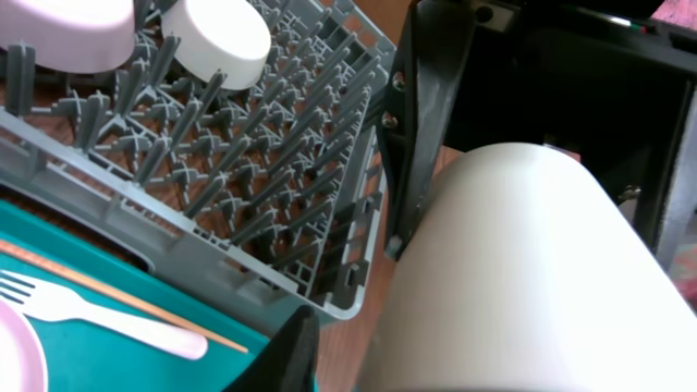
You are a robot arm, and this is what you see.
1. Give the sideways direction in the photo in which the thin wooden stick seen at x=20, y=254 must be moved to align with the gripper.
right
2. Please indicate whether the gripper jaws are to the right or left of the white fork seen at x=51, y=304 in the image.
right
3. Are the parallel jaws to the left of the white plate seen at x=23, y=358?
Nope
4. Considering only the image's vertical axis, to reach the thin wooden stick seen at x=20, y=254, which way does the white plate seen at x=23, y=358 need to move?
up
